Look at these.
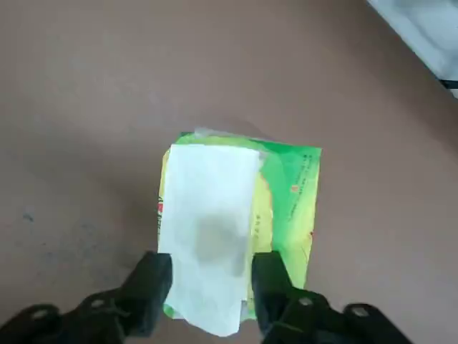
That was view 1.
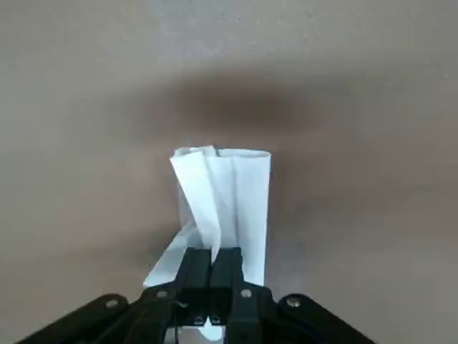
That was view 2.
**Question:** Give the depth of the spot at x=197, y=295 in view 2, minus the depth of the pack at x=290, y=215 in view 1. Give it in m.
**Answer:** -0.095 metres.

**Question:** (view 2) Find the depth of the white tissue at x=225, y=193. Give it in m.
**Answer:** ~0.148 metres.

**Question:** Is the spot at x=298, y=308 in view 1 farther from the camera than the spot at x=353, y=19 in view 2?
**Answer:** No.

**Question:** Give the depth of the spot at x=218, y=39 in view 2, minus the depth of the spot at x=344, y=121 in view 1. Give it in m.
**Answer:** -0.128 metres.

